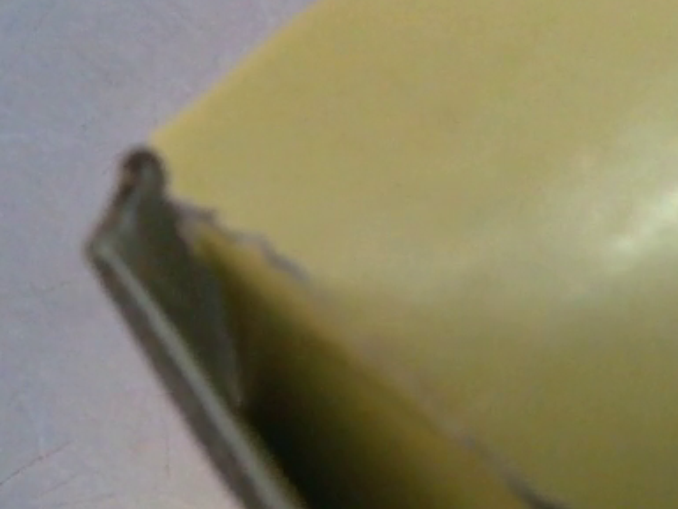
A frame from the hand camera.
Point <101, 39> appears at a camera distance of 17 cm.
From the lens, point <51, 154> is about 16 cm away.
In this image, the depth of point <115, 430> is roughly 14 cm.
